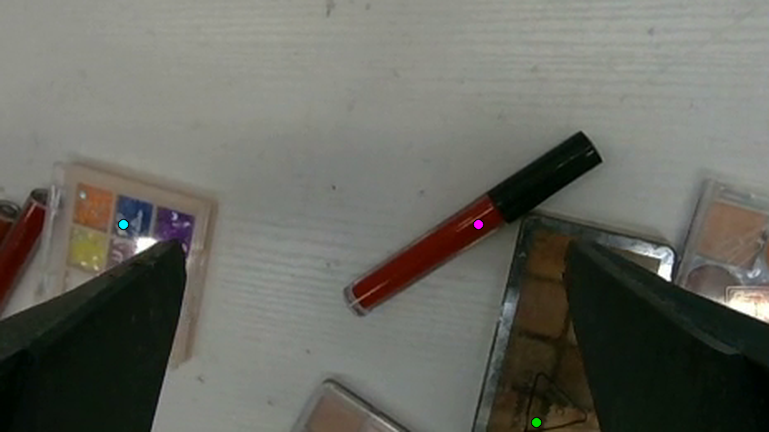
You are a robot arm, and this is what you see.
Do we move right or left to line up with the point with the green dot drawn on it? right
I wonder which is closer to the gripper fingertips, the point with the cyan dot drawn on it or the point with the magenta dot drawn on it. the point with the magenta dot drawn on it
